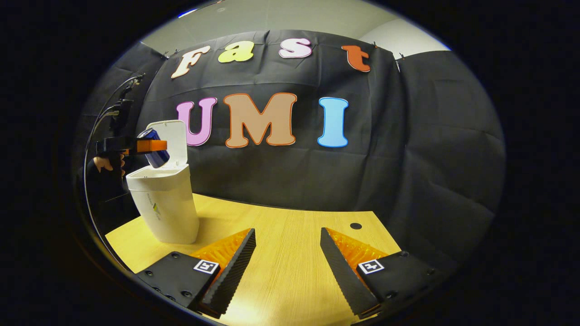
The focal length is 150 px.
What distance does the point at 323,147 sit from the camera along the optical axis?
664mm

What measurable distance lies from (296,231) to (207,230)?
0.33 m

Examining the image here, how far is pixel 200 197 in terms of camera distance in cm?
73.8

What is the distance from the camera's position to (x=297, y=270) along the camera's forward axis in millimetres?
320

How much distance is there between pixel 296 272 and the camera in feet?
1.02

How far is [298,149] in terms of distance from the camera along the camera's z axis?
26.61 inches

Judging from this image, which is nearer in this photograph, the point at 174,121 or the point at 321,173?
the point at 174,121

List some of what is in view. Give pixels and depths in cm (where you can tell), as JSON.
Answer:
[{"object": "thin cable", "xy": [89, 137]}, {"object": "blue can", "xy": [158, 159]}, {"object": "desk", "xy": [281, 253], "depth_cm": 38.8}, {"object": "bin", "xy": [164, 203], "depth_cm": 28.7}]

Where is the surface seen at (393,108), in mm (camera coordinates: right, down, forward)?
(588, -429, 575)

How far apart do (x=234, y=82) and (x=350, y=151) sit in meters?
0.73

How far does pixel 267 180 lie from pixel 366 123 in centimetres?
59.1

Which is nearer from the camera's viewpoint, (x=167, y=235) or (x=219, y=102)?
(x=167, y=235)

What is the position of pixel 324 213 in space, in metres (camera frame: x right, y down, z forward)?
(0.173, 0.184, 0.644)

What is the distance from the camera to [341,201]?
727 millimetres

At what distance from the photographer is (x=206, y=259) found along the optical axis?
0.257 feet

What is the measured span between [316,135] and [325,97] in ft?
0.73

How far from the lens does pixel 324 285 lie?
260 millimetres

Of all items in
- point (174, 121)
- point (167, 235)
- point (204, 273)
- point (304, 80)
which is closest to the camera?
point (204, 273)
